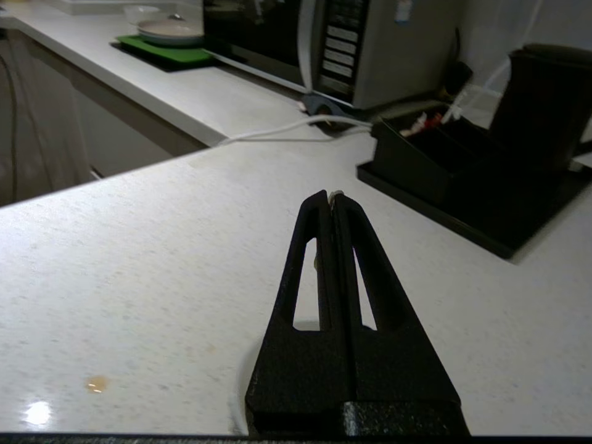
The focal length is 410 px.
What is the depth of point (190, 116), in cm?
73.8
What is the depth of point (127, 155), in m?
1.083
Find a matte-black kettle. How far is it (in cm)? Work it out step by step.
Location: (562, 74)
Endpoints: (548, 171), (582, 50)
Span in the image = sqrt((582 - 548)^2 + (171 - 50)^2) = 126 px
True span: about 17.3 cm
Depth = focal length * true span / span in the image = 410 * 17.3 / 126 = 56.3 cm
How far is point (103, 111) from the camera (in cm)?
108.3
